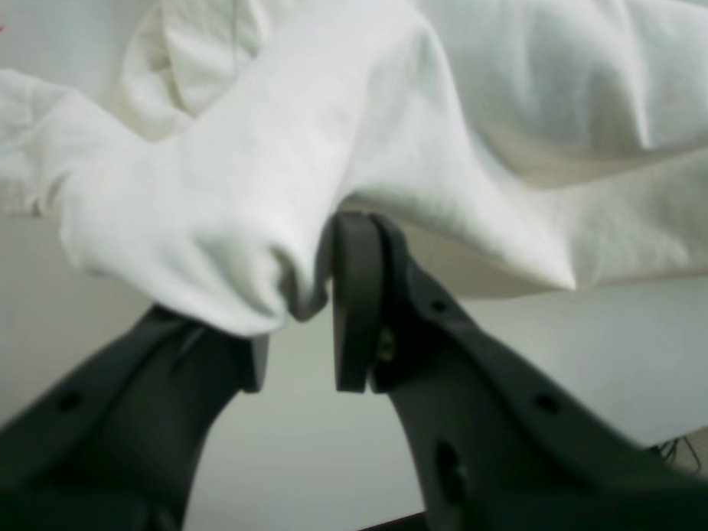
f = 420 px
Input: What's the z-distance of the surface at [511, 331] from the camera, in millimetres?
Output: 226 millimetres
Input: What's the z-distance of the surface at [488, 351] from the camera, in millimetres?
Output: 74 millimetres
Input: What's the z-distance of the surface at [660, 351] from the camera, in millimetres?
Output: 227 millimetres
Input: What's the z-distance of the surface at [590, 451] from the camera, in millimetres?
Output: 56 millimetres
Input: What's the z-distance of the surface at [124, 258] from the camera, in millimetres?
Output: 82 millimetres
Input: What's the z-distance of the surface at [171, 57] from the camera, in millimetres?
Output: 171 millimetres
